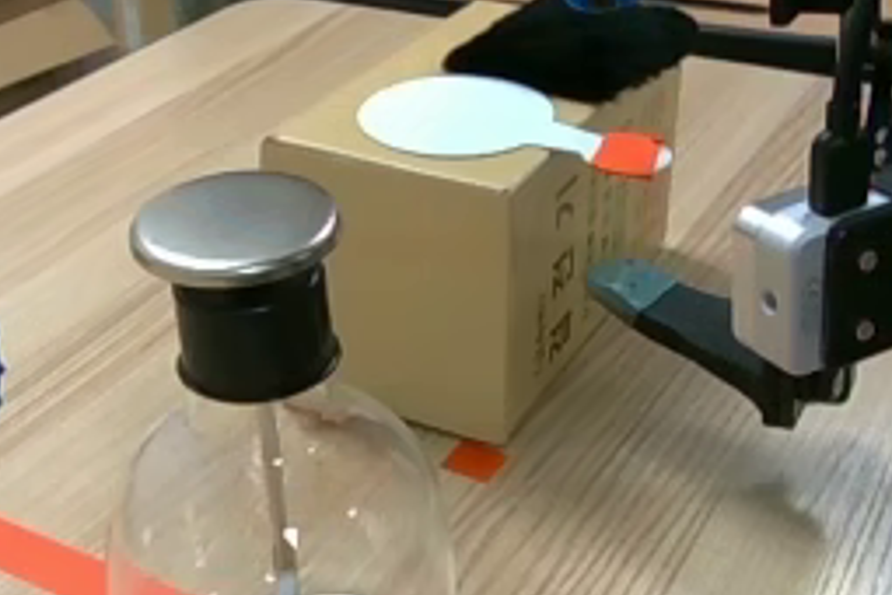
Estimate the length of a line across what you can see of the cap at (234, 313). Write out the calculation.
Real span ≈ 5.4 cm
Opposite edges: (234, 173), (234, 400)
Span in pixels = 400 − 173 = 227 px
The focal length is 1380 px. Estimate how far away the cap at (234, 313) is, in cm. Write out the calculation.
Distance from the camera = focal length × real span ÷ span in pixels = 1380 × 5.4 ÷ 227 = 32.8 cm
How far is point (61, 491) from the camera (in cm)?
47.6
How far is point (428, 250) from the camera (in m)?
0.47
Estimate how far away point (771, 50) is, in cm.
83.6
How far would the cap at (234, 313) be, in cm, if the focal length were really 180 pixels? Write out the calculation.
Distance from the camera = focal length × real span ÷ span in pixels = 180 × 5.4 ÷ 227 = 4.3 cm
